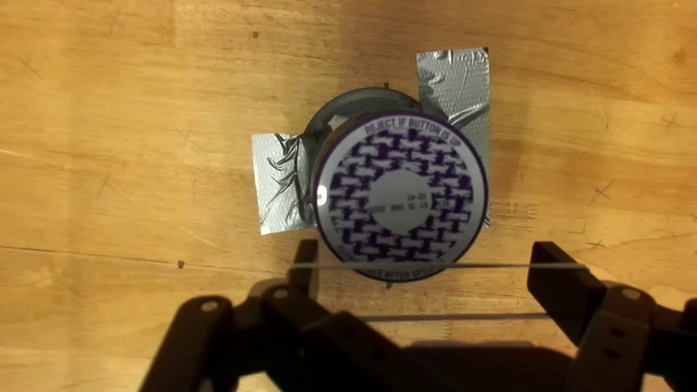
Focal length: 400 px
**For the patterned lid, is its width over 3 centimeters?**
Yes.

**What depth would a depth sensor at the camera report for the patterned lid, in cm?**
13.8 centimeters.

